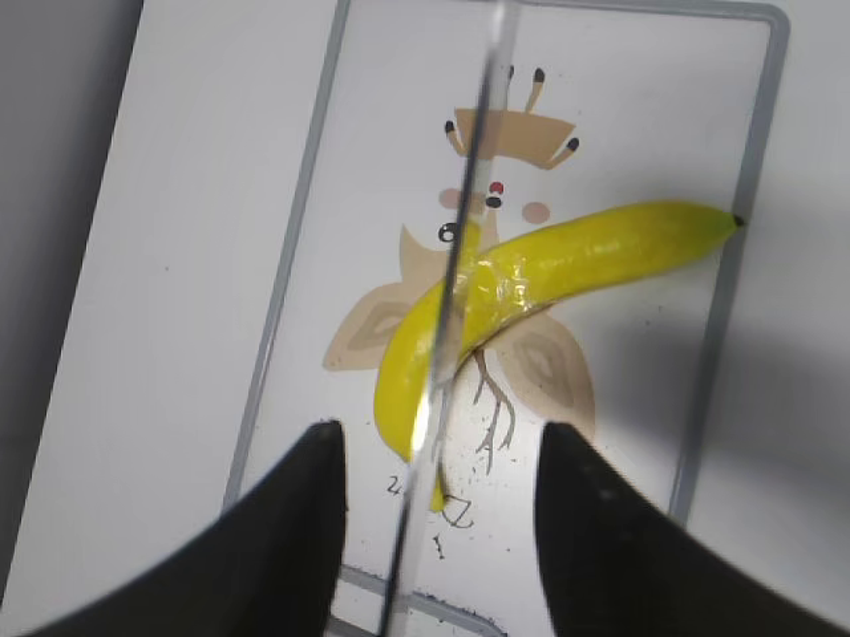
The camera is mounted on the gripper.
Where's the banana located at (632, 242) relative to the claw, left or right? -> Right
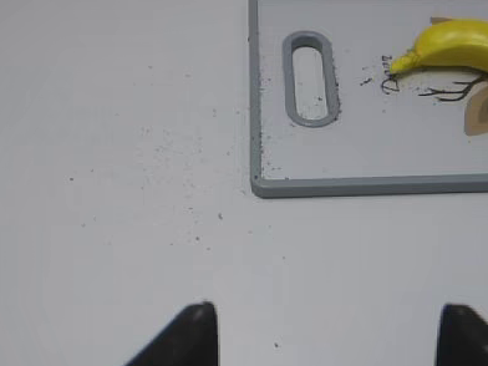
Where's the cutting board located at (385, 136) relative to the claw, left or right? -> Right
